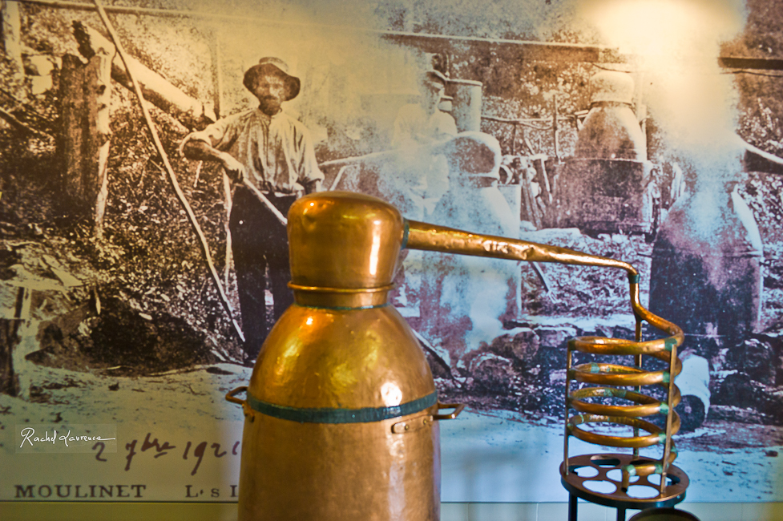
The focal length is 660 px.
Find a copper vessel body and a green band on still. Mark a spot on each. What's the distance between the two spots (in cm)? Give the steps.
Copper vessel body: pixel (345, 447), depth ≈ 160.8 cm
Green band on still: pixel (341, 412), depth ≈ 161.0 cm
Gap across the image ≈ 8.6 cm
Depth gap = 161.0 - 160.8 = 0.2 cm
Straight-line distance = √(gap across the image² + depth gap²) = √(8.6² + 0.2²) = 8.6 cm
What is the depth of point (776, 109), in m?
2.16
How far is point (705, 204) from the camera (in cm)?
217.2
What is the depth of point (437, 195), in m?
2.19
